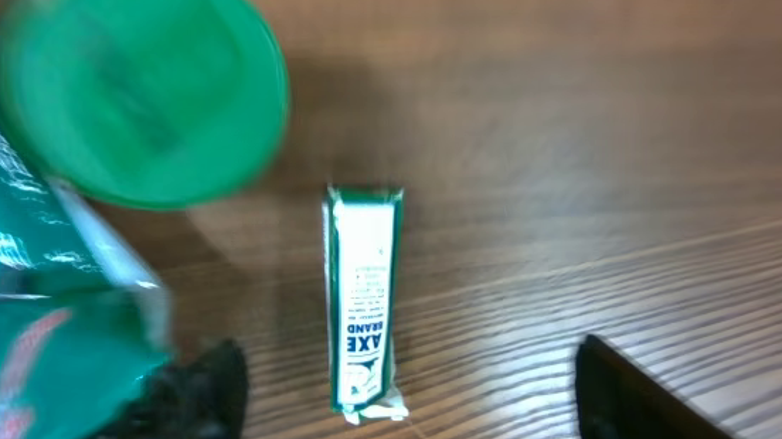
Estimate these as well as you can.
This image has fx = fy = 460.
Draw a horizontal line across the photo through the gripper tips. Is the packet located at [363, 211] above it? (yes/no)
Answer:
Yes.
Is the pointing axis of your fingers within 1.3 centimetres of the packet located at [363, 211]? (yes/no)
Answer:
no
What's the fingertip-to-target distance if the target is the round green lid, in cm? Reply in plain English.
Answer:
9.8 centimetres from the fingertips.
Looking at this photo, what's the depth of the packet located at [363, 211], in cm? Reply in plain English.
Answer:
Estimated at 19.6 centimetres.
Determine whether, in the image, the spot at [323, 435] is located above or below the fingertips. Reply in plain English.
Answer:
The spot at [323, 435] appears below the fingertips in the image.
